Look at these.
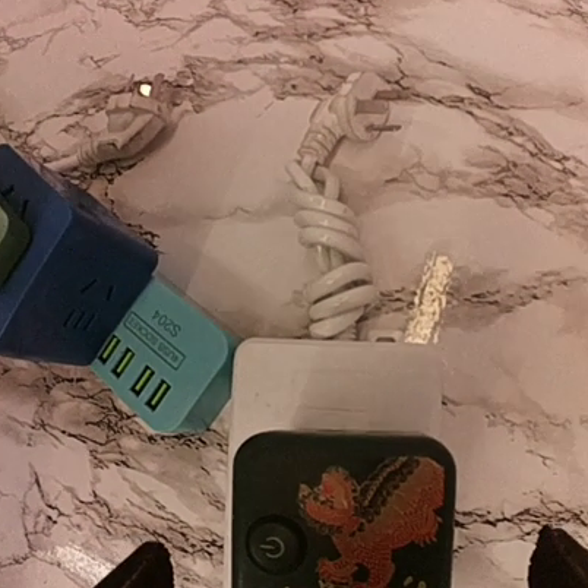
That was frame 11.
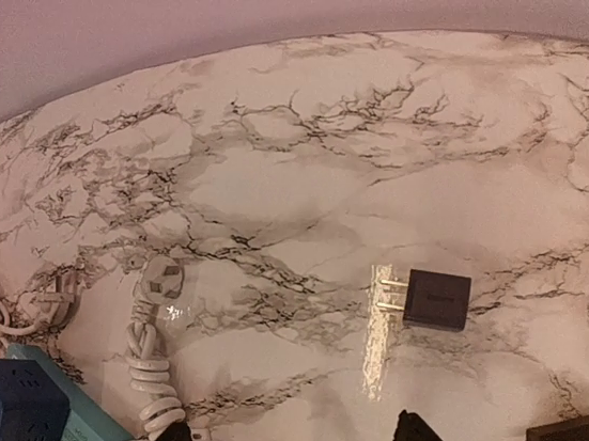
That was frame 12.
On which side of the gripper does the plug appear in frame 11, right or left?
Left.
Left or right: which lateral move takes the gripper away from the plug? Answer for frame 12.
Left.
